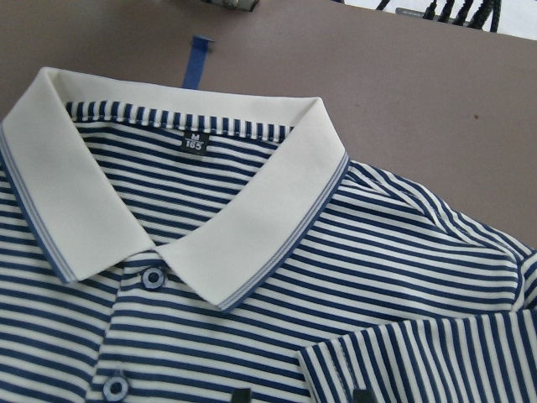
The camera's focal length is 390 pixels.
Operator: The black size tag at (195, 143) stays put; if you carried the collar there, would you move it right or left across the image?
Robot: right
Operator: Estimate the width of the black size tag: is it above 30 millimetres?
Robot: no
Operator: If you start at the collar and move toward the black size tag in the picture, do you go down or up?
Robot: up
